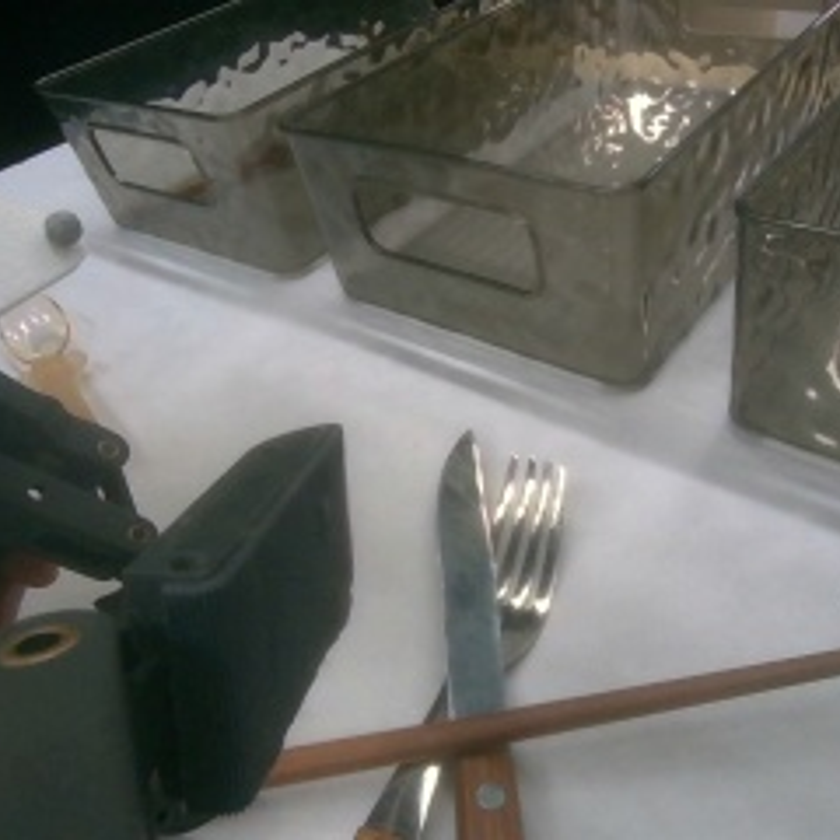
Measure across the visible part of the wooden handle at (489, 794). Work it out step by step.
Physical span ≈ 1.3 cm
Endpoints: (458, 798), (517, 792)
Span in pixels = √((517 - 458)² + (798 - 792)²) = 59 px
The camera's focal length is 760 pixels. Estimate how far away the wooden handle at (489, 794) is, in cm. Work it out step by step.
Depth = focal length · physical span / span in pixels = 760 · 1.3 / 59 = 16.7 cm
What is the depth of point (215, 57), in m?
0.436
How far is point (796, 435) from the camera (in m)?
0.231
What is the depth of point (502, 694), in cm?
18.3
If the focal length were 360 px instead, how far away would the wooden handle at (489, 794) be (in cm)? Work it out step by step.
Depth = focal length · physical span / span in pixels = 360 · 1.3 / 59 = 7.9 cm
